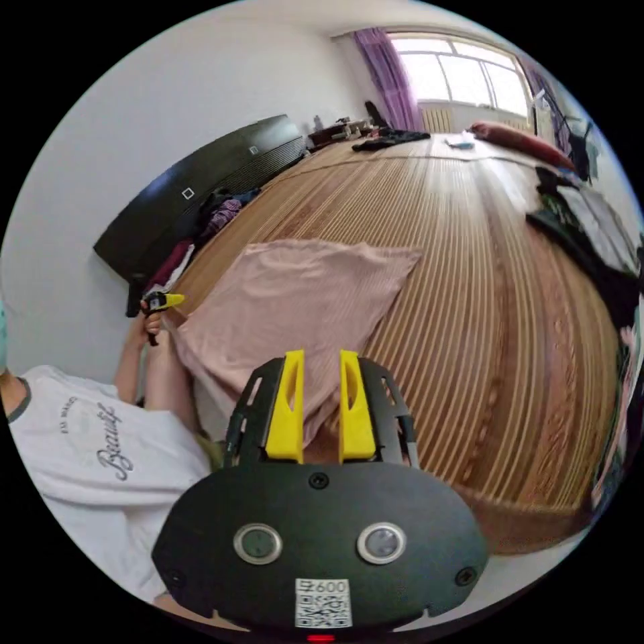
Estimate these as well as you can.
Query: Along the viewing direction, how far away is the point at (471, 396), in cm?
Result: 18.7
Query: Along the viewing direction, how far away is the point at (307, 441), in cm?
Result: 24.2
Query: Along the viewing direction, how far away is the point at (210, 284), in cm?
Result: 62.7
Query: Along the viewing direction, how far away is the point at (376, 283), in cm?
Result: 33.8
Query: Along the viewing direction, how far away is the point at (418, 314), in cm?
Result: 27.6
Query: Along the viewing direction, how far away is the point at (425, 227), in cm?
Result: 36.5
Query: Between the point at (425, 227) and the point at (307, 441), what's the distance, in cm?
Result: 49.6
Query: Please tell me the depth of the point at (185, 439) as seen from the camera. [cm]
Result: 45.9
